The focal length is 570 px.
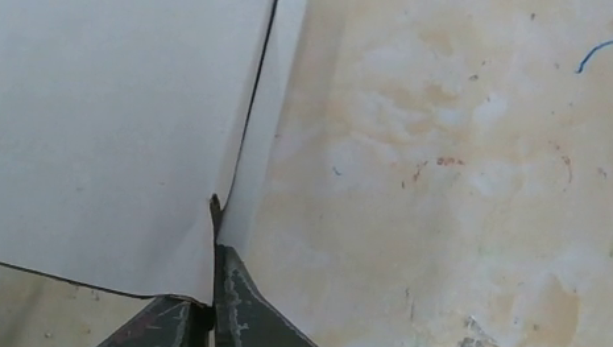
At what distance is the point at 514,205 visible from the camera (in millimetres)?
185

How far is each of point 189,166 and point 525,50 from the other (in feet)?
0.41

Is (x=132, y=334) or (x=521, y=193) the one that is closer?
(x=132, y=334)

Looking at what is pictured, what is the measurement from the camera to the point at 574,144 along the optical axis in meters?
0.19

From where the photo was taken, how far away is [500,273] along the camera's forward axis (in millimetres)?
180

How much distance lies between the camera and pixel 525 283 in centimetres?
18.1

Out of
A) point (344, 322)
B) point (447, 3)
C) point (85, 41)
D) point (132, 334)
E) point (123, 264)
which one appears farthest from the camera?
point (447, 3)

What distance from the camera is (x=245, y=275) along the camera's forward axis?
12.1cm

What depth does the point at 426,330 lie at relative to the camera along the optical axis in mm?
175

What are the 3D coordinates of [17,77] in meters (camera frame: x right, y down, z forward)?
(-0.069, -0.023, 0.128)

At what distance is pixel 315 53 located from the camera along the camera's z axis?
0.616 ft

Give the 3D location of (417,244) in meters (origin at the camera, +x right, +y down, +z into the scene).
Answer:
(0.033, 0.022, 0.180)

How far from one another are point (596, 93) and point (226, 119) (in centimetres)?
12.5

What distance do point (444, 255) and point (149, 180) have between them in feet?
0.32

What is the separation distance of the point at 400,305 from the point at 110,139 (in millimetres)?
100

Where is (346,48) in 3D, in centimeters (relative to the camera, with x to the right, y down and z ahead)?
(1.2, -4.1, 18.9)

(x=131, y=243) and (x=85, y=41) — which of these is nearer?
(x=131, y=243)

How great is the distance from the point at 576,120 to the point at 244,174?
0.357 ft

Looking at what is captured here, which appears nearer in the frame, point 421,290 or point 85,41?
point 85,41

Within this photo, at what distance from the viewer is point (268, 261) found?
0.17m

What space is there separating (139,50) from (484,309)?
0.12 m

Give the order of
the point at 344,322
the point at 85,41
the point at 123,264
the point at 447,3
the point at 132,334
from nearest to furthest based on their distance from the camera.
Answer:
the point at 132,334 < the point at 123,264 < the point at 85,41 < the point at 344,322 < the point at 447,3

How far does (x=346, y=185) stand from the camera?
0.594 ft
